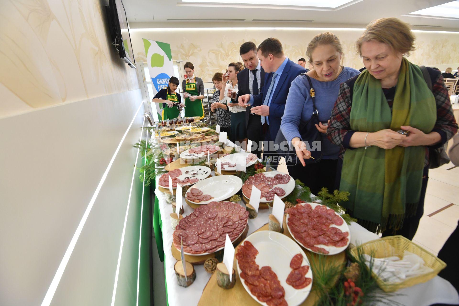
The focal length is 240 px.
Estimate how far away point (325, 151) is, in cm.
133.5
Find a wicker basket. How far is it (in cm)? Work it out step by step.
Position in the image: (399, 251)
Opposite edges: (353, 248), (439, 271)
Size in the image = √((439 − 353)² + (271 − 248)²) = 89 px
True size ≈ 26.6 cm
Depth = focal length × true size ÷ size in the image = 240 × 26.6 ÷ 89 = 71.7 cm
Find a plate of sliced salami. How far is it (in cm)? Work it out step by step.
Position in the image: (210, 227)
Opposite edges: (174, 244), (248, 212)
Size in the image = √((248 − 174)² + (244 − 212)²) = 81 px
True size ≈ 29.8 cm
Depth = focal length × true size ÷ size in the image = 240 × 29.8 ÷ 81 = 88.3 cm
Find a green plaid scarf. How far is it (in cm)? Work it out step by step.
Position in the image: (393, 166)
Opposite edges: (374, 231), (404, 57)
Size in the image = √((404 − 374)² + (231 − 57)²) = 177 px
True size ≈ 76.2 cm
Depth = focal length × true size ÷ size in the image = 240 × 76.2 ÷ 177 = 103.3 cm
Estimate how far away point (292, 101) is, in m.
1.28
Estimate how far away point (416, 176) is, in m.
1.04
